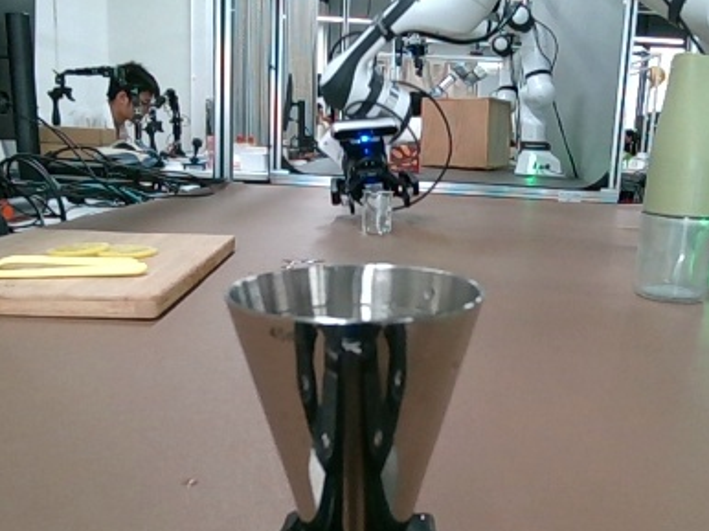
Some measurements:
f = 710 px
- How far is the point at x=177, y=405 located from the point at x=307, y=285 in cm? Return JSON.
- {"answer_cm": 25.3}
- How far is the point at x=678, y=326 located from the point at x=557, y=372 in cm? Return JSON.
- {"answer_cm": 18.7}
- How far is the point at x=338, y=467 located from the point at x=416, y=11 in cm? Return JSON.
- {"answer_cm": 111.4}
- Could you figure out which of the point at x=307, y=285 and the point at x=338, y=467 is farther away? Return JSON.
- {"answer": "point at x=307, y=285"}
